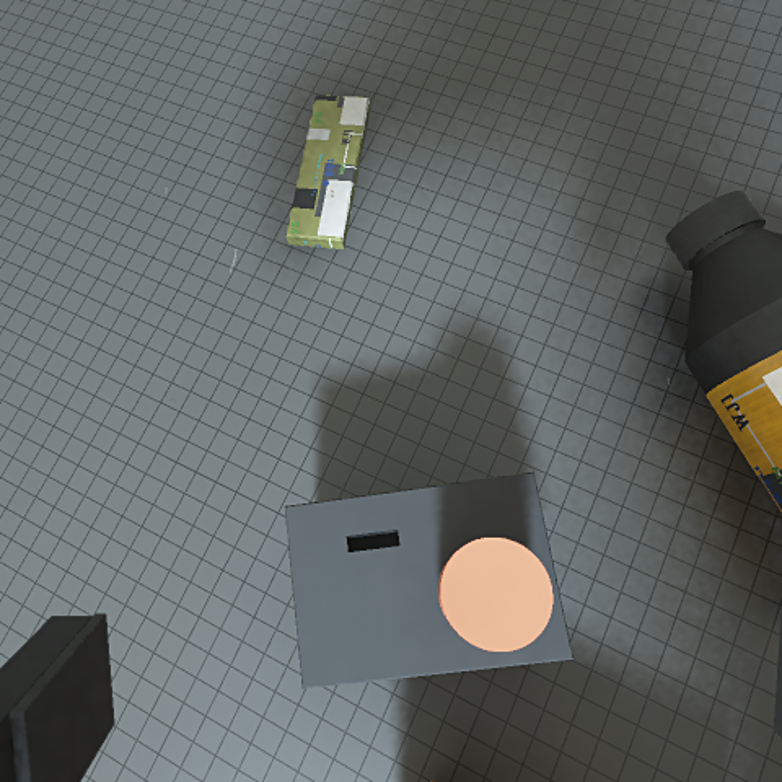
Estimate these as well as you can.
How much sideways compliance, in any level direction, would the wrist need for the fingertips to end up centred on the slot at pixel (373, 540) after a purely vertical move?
31 mm
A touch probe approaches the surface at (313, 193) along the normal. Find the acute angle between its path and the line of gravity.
0°
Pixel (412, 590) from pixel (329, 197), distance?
181 mm
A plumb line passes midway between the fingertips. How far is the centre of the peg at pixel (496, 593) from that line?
20 mm
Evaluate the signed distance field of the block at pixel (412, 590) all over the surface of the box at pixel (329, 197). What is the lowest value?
120 mm
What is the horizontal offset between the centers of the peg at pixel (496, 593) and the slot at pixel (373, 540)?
36 mm
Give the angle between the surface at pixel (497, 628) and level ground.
0°
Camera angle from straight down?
17°
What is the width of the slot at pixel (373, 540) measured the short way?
5 mm
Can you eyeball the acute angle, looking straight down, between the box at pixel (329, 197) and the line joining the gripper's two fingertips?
80°
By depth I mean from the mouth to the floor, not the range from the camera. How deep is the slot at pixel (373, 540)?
10 mm
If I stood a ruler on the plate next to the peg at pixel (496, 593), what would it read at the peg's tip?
34 mm
